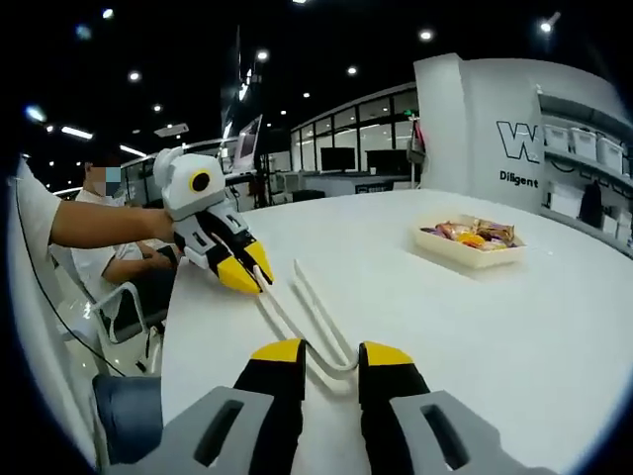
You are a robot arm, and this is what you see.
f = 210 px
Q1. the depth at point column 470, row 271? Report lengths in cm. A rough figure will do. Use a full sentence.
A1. Point column 470, row 271 has a depth from the camera of 23 cm.

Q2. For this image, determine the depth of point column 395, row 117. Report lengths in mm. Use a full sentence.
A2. The distance from the camera to point column 395, row 117 is 3247 mm.

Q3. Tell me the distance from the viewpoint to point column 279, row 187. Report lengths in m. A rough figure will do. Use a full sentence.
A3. Relative to the camera, point column 279, row 187 sits at a depth of 4.87 m.

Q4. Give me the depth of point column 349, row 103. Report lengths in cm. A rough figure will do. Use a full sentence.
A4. Along the camera's viewing axis, point column 349, row 103 is 384 cm out.

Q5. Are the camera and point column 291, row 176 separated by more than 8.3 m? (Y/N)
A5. N

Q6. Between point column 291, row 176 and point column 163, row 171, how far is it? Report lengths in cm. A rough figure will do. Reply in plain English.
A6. Straight-line distance, point column 163, row 171 to point column 291, row 176: 492 cm.

